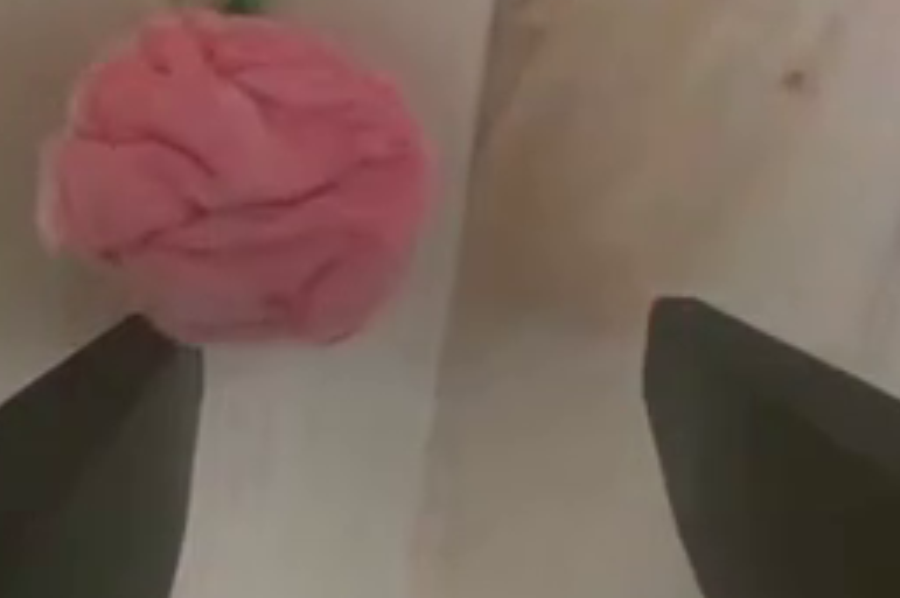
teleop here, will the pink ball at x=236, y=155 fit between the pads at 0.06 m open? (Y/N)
Y

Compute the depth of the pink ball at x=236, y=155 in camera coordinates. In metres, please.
0.090 m

